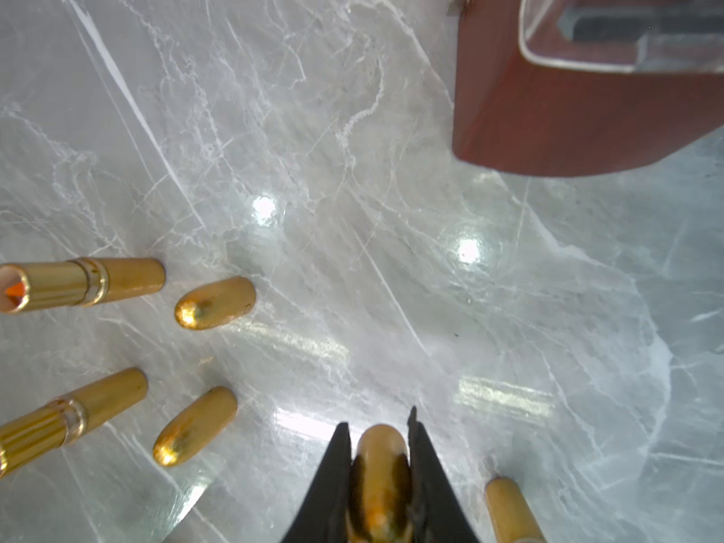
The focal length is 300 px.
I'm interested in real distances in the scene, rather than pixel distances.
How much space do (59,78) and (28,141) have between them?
0.036 m

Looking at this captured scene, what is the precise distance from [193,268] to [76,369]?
88 millimetres

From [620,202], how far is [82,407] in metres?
0.254

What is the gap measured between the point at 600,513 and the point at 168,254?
24.8 cm

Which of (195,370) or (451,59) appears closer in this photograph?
(451,59)

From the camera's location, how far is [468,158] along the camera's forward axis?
13.6 centimetres

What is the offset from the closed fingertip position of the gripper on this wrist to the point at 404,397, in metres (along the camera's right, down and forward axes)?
(0.015, 0.010, 0.056)

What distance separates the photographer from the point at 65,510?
0.609 ft

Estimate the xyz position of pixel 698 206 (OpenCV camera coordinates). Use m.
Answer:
(0.152, -0.027, 0.127)

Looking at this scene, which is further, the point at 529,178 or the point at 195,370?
the point at 195,370

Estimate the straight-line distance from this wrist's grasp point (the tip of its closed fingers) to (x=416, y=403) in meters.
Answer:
0.061

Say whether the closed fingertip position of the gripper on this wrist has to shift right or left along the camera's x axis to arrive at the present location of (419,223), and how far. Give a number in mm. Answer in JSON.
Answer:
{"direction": "right", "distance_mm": 22}

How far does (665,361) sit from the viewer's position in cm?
13.3

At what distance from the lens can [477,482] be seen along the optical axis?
15.0 cm

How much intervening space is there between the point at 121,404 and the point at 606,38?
231 mm

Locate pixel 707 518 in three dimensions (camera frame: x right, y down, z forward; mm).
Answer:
(162, 108, 134)

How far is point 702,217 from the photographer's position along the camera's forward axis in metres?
0.127

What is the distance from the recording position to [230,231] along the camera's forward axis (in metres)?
0.161

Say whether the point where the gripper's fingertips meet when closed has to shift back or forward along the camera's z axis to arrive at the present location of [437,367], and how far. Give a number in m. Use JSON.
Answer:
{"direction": "forward", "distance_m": 0.053}

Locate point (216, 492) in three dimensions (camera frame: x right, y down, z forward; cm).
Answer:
(-7.7, 11.1, 17.1)

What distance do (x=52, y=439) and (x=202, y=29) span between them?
183 millimetres

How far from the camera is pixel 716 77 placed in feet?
0.238

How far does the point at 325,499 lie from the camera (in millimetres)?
66

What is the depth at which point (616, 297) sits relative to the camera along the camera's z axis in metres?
0.135
